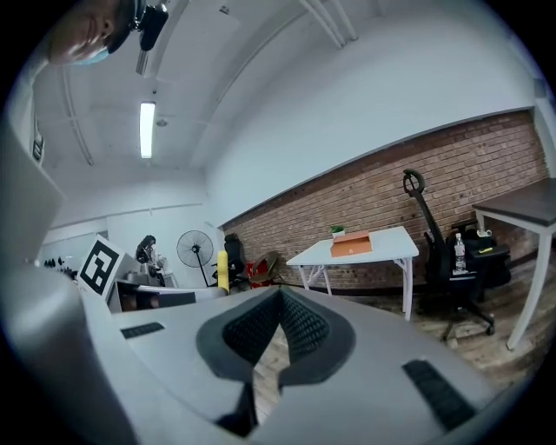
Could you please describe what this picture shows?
A wide fisheye view from a gripper shows a room with a partly brick wall, tables, an office chair, a standing fan and part of a person's face at the upper left.
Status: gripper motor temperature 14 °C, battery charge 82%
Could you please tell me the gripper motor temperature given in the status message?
The gripper motor temperature is 14 °C.
Find the distance between the point at (245, 222) and the camera. Reply in plain English.
Its depth is about 2.58m.
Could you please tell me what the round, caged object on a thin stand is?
A standing fan.
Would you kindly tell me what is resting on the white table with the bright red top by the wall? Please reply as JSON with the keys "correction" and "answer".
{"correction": "The table's top is white, not bright red.", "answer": "An orange-brown box-like object and a small green item are on it."}
What depth does the camera see the box at (352, 246) at? Reply in plain English.
It's about 0.70m away.
